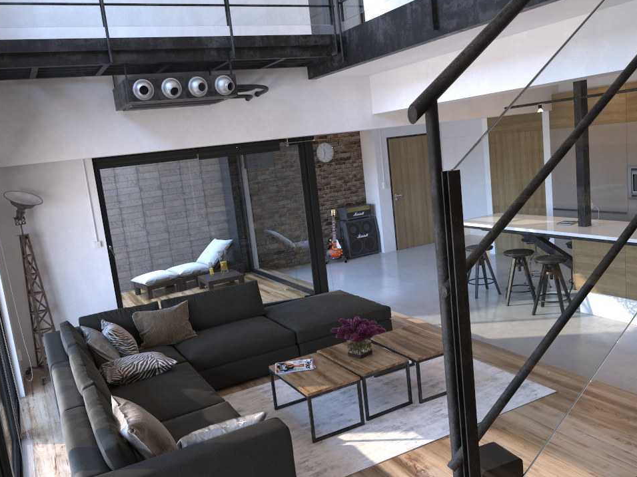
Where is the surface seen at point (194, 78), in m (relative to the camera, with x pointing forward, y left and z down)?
(5.33, 1.12, -1.44)

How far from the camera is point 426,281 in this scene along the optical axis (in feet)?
28.3

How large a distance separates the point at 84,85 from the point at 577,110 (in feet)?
17.3

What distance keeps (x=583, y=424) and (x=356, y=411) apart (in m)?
1.51

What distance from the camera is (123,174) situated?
695cm

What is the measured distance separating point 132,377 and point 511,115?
3.82m

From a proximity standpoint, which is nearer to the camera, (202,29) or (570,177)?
(570,177)

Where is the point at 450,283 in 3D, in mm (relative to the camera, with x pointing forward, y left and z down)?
(1128, -252, 87)

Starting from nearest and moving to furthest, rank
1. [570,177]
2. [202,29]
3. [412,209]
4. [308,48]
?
[570,177] < [308,48] < [202,29] < [412,209]

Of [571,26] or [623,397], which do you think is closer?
[623,397]

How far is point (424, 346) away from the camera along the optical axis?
4.44 m

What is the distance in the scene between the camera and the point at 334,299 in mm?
5954

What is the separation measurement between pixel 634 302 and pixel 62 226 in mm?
5670

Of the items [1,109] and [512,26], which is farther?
[1,109]

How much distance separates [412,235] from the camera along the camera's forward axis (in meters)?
11.4

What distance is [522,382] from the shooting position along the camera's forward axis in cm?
123

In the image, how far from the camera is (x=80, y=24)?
15.9ft

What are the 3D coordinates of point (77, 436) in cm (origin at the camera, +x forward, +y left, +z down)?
(307, 125, 103)

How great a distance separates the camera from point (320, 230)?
24.4 ft

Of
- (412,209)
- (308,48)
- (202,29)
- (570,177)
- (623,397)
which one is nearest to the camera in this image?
(570,177)

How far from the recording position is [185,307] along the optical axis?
538 centimetres

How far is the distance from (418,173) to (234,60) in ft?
20.8

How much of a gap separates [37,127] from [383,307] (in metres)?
3.61
